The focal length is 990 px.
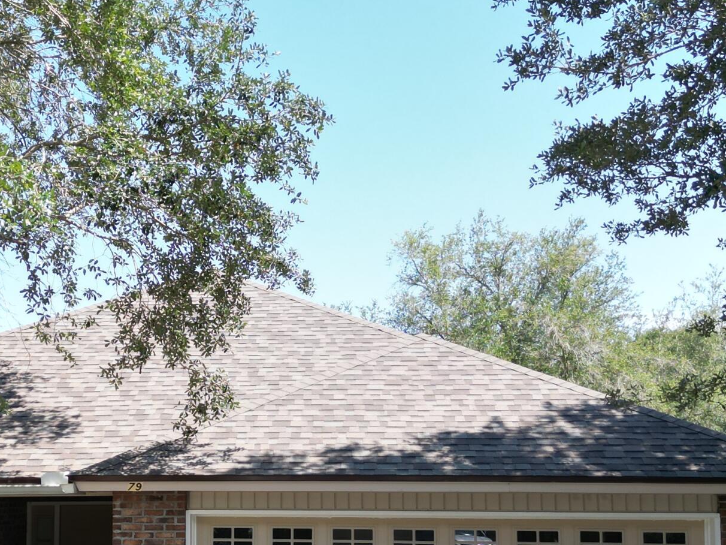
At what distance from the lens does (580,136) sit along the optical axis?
10126 millimetres

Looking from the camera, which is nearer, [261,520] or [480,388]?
[261,520]

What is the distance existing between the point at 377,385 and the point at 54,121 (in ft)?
16.6

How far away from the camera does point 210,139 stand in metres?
10.6

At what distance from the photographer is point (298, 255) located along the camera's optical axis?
11.2m

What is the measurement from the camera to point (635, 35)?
9848 millimetres

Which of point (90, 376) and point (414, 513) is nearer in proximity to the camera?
point (414, 513)

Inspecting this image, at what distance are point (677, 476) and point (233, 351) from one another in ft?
20.0

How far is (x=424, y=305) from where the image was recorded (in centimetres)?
3487

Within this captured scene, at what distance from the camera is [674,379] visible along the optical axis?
33.8 metres

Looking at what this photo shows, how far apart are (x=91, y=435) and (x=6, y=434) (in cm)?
103

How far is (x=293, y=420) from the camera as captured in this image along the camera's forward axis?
11.4m

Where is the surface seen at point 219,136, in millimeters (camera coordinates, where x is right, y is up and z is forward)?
(-1536, 1397, 10521)

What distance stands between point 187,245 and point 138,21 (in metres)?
2.39

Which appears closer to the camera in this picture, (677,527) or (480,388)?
(677,527)

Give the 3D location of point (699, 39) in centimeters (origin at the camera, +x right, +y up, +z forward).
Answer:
(297, 204, 960)

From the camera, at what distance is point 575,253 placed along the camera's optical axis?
33.2m

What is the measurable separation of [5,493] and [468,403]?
5.47m

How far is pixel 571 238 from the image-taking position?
3342cm

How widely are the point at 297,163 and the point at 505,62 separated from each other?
2.36 metres

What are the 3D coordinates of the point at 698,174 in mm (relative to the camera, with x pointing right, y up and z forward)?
(3058, 865, 9763)
